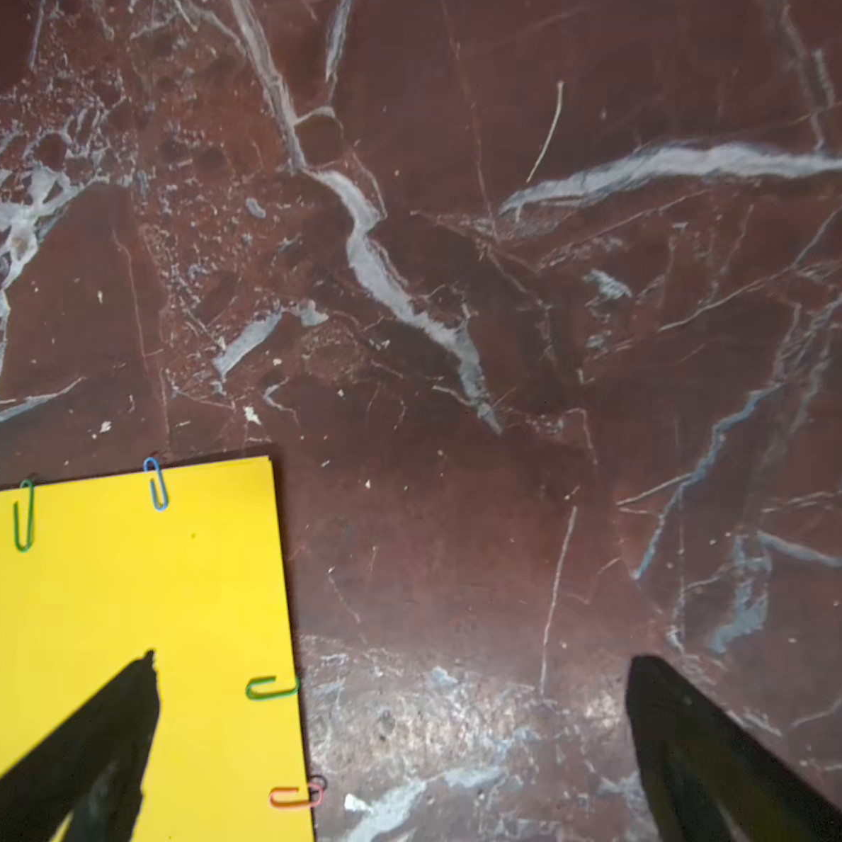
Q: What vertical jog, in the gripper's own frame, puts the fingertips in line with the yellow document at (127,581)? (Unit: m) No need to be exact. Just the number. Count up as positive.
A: -0.06
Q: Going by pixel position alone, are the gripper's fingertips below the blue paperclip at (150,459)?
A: yes
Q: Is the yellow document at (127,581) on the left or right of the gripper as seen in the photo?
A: left
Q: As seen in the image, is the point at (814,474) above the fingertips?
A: yes
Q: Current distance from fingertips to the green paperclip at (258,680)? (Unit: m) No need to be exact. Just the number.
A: 0.11
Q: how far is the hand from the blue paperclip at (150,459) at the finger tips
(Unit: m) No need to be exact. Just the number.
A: 0.14
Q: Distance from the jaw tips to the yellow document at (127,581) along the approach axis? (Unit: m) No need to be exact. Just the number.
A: 0.08
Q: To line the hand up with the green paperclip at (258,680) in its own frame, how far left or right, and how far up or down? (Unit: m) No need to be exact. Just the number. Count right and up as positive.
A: [-0.05, -0.08]
